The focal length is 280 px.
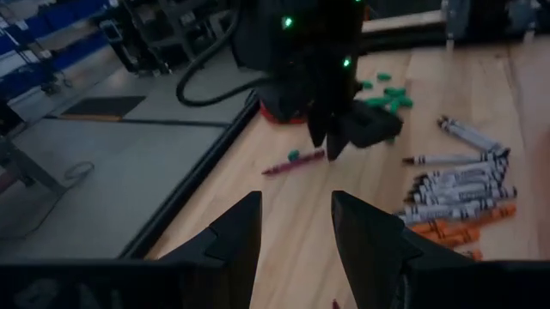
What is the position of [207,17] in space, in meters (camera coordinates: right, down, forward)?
(-0.906, -1.825, 3.615)

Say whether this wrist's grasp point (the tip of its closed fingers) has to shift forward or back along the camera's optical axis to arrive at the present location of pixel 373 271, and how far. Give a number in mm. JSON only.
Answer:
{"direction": "back", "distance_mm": 37}

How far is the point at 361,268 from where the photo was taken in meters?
0.08

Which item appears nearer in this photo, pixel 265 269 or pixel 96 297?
pixel 96 297

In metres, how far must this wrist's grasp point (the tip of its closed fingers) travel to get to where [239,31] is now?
0.19

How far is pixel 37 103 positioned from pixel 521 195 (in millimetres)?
5763

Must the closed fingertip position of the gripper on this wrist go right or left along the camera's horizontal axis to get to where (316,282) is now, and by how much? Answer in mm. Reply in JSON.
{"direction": "right", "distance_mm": 27}

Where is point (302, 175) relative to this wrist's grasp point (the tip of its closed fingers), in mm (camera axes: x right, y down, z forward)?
(23, 6, 261)

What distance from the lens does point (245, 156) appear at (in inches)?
17.34

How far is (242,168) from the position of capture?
16.52 inches

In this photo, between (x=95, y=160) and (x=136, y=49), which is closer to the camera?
(x=95, y=160)

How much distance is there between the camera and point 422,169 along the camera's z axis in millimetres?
319

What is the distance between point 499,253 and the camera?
231mm

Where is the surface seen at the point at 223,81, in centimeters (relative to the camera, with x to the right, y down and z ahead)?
(-57.8, -81.6, 298.4)

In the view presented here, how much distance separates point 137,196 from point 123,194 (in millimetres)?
161

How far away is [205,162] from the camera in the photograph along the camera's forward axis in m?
0.43

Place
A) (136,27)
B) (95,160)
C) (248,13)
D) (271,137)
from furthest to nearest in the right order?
(136,27)
(95,160)
(271,137)
(248,13)

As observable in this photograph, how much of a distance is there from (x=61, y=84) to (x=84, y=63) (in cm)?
53.0

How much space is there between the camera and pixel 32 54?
407.8 cm

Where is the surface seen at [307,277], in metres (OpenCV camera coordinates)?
(0.029, 0.115, 0.263)

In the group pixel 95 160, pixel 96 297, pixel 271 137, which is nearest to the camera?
pixel 96 297

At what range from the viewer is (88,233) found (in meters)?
1.74

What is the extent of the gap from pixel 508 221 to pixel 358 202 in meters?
0.24

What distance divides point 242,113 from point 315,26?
0.29 m

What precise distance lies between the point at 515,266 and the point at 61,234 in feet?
7.64

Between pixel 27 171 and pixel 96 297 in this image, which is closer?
pixel 96 297

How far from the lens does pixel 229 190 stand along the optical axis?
0.39m
